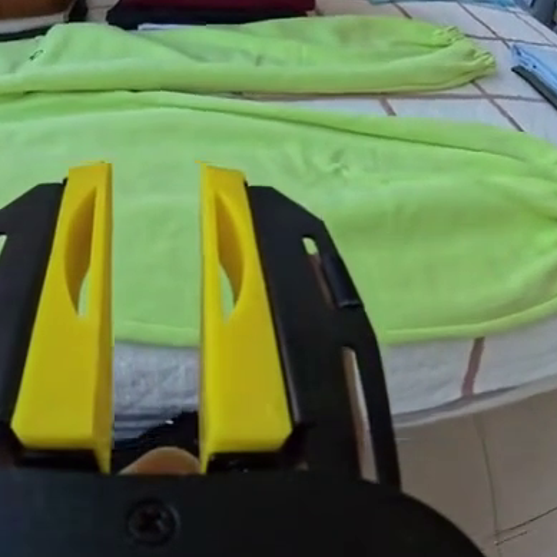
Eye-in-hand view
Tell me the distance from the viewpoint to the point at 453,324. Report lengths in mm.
approx. 289mm
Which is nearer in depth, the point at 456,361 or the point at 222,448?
the point at 222,448
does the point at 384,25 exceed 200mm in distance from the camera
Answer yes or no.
yes
